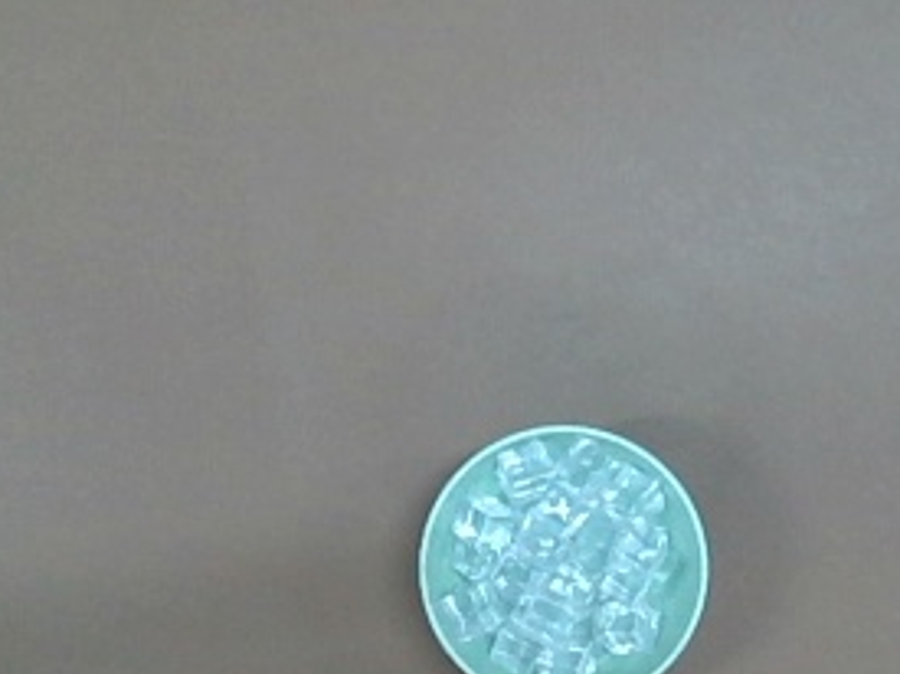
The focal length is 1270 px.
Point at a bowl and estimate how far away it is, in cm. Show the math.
Location: (443, 590)
Edge pixels: (420, 569), (708, 569)
Size in the image = 708 − 420 = 288 px
Actual size ≈ 13.4 cm
Distance from the camera = focal length × actual size / size in the image = 1270 × 13.4 / 288 = 59.1 cm
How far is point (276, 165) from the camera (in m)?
0.63
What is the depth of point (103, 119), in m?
0.63
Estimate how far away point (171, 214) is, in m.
0.63
